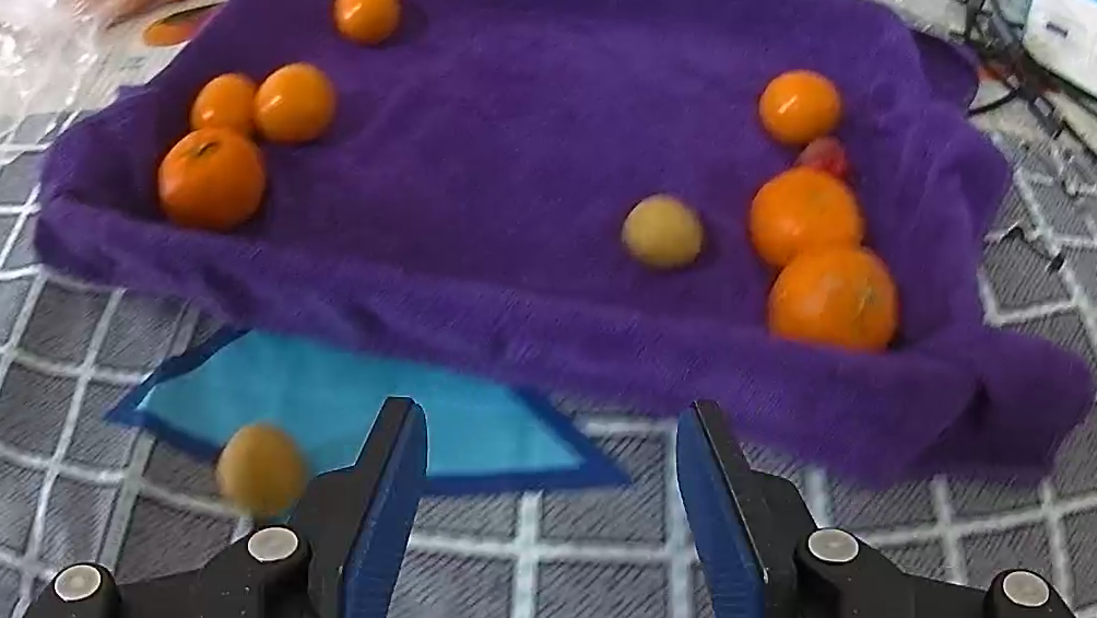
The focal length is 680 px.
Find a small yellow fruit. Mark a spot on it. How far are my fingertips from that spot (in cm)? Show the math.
Where the fingertips would meet: pixel (555, 431), depth ≈ 12.9 cm
Small yellow fruit: pixel (660, 233), depth ≈ 21.9 cm
Ahead = object depth - fingertip depth = 21.9 - 12.9 = 9.0 cm
Right of the fingertips ≈ 3.5 cm
Down from the fingertips ≈ -4.0 cm
Total distance = sqrt(ahead^2 + right^2 + down^2) = sqrt(9.0^2 + 3.5^2 + (-4.0)^2) = 10.5 cm
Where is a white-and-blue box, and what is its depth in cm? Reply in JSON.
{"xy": [1092, 25], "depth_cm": 28.9}
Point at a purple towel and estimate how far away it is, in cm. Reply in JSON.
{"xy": [539, 94], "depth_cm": 29.1}
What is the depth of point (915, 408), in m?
0.17
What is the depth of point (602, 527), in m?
0.18
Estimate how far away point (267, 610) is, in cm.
6.4
